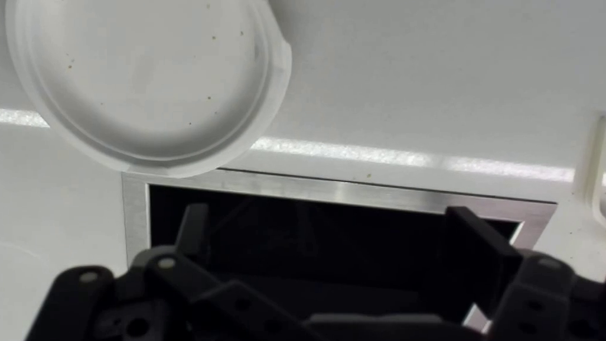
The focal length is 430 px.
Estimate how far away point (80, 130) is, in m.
0.27
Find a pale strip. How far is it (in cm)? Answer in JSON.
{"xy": [599, 167], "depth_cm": 26.6}
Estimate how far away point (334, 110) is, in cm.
25.6
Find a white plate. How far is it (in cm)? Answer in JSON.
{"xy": [139, 37], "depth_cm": 23.9}
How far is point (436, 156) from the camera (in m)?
0.27
